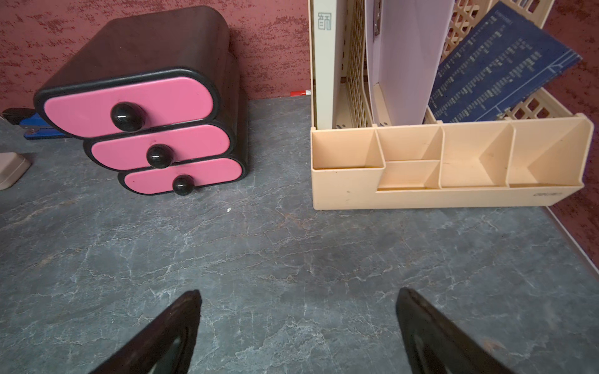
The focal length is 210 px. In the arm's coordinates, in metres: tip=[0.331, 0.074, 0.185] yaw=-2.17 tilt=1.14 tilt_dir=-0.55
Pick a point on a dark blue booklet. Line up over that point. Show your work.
Dark blue booklet: at (499, 64)
Going straight down, the gripper lands at: (312, 338)
Offset right in the picture ≈ 0.246 m
Offset up in the picture ≈ 0.248 m
Picture right, in the arm's axes = (cos(yaw), sin(yaw)) = (cos(-2.17), sin(-2.17)) = (-0.564, -0.826)
Picture up, in the arm's axes = (-sin(yaw), cos(yaw)) = (0.826, -0.564)
Move = offset right × picture right + offset up × picture up = 0.246 × (-0.564, -0.826) + 0.248 × (0.826, -0.564) = (0.066, -0.343) m
Goal = tip + move = (0.331, 0.074) + (0.066, -0.343) = (0.397, -0.269) m
Length of the move = √(0.066² + (-0.343)²) = 0.349 m
Lined up before moving (within 0.02 m)? 0.349 ≥ 0.02, so no
